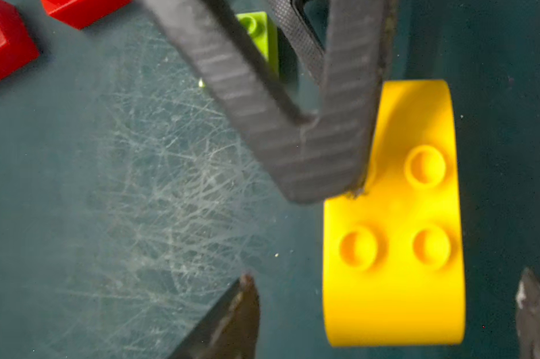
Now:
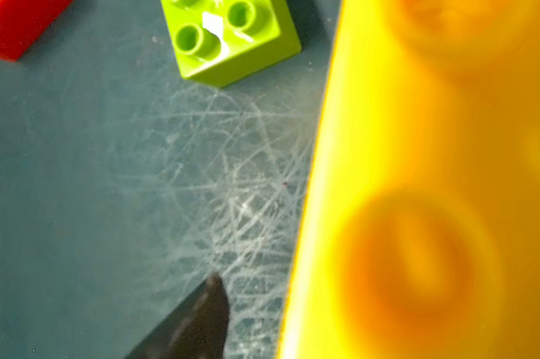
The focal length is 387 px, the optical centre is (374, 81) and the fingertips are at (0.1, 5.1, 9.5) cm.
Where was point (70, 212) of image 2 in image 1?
[90, 146]
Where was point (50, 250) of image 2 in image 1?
[68, 167]
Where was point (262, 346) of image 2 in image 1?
[197, 271]
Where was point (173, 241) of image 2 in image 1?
[157, 186]
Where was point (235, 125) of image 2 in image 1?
[220, 123]
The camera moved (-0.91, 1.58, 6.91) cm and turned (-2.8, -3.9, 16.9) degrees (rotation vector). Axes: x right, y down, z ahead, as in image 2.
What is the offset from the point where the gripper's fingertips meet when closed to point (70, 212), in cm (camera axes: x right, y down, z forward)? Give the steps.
Same point in image 1: (90, 146)
Lens distortion: small
With the camera's turn undone = (90, 146) rotated by (2.8, 3.9, -16.9) degrees = (157, 196)
Disparity in x = 157 - 70 = 87 px
Pixels from centre = 157 - 374 = -217 px
Depth = (focal length × move right - pixels from centre × move ahead) / disparity = (387 × (-0.91) - (-217) × 6.91) / 87 = (-352.17 - (-1499.47)) / 87 = 1147.3 / 87 = 13.2 cm
Right of the camera ≈ -10.4 cm
Down from the camera ≈ 4.2 cm
From the fingertips = (right, down, depth) - fingertips = (-10.4, 4.2, 13.2) - (0.1, 5.1, 9.5) = (-10.5, -0.9, 3.7) cm
Would closing now pinch that exact spot? no
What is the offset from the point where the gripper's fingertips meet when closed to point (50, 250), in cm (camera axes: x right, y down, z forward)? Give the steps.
Same point in image 1: (68, 167)
Lens distortion: small
With the camera's turn undone = (68, 167) rotated by (2.8, 3.9, -16.9) degrees = (145, 220)
Disparity in x = 145 - 50 = 95 px
Pixels from centre = 145 - 374 = -229 px
Depth = (focal length × move right - pixels from centre × move ahead) / disparity = (387 × (-0.91) - (-229) × 6.91) / 95 = (-352.17 - (-1582.39)) / 95 = 1230.22 / 95 = 12.9 cm
Right of the camera ≈ -10.9 cm
Down from the camera ≈ 5.3 cm
From the fingertips = (right, down, depth) - fingertips = (-10.9, 5.3, 12.9) - (0.1, 5.1, 9.5) = (-11.0, 0.2, 3.4) cm
Would closing now pinch that exact spot? no
